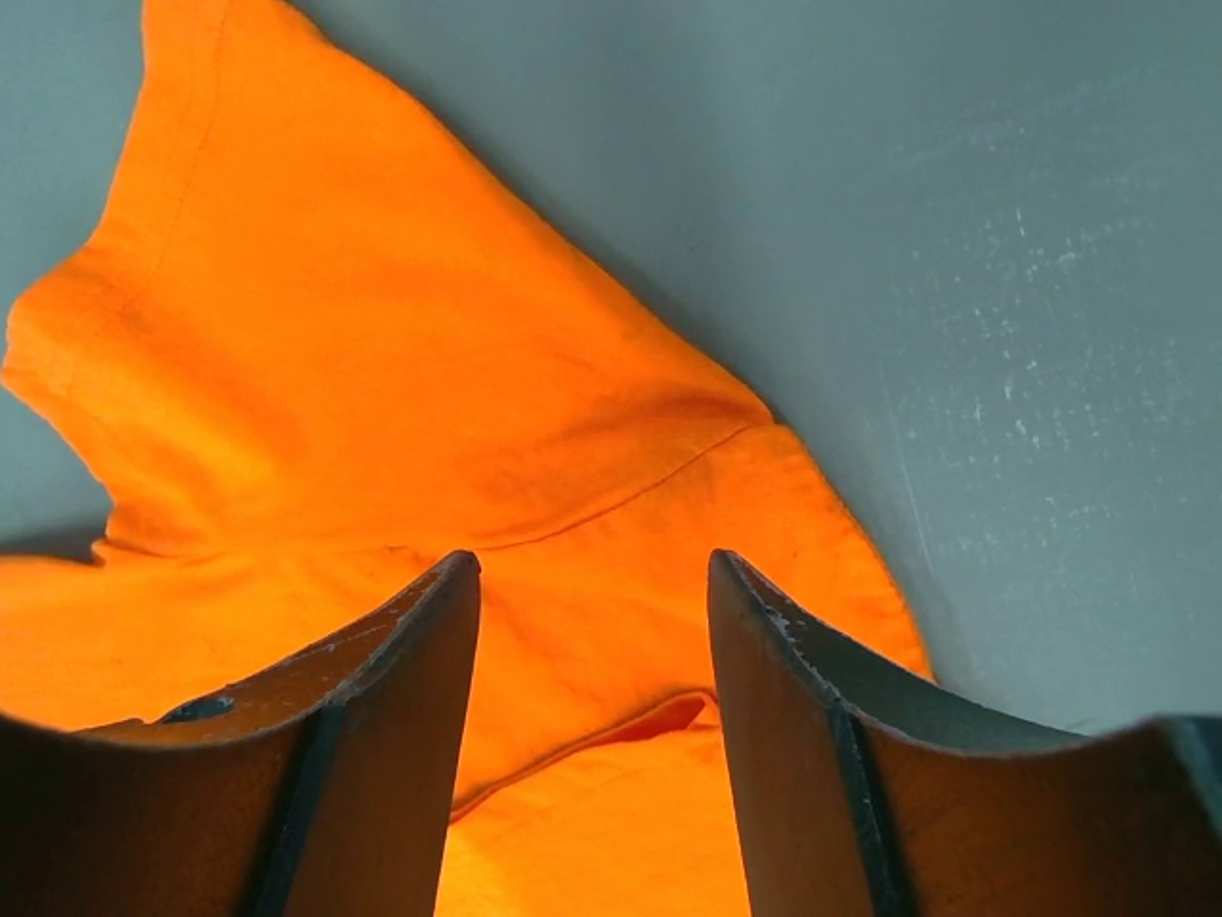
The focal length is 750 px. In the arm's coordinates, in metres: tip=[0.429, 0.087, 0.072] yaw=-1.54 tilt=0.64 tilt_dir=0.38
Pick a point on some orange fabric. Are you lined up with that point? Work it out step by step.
Orange fabric: pixel (384, 365)
Going straight down, the gripper lands at: (638, 496)
Gap right in the picture ≈ -0.071 m
Gap up in the picture ≈ 0.030 m
Picture right, in the arm's axes = (cos(yaw), sin(yaw)) = (cos(-1.54), sin(-1.54)) = (0.031, -1.000)
Picture up, in the arm's axes = (-sin(yaw), cos(yaw)) = (1.000, 0.031)
Move = gap right · picture right + gap up · picture up = -0.071 · (0.031, -1.000) + 0.030 · (1.000, 0.031) = (0.028, 0.072) m
Target = tip + move = (0.429, 0.087) + (0.028, 0.072) = (0.457, 0.159) m
Distance to move = √(0.028² + 0.072²) = 0.077 m
Lined up (within 0.02 m)? 0.077 ≥ 0.02, so no
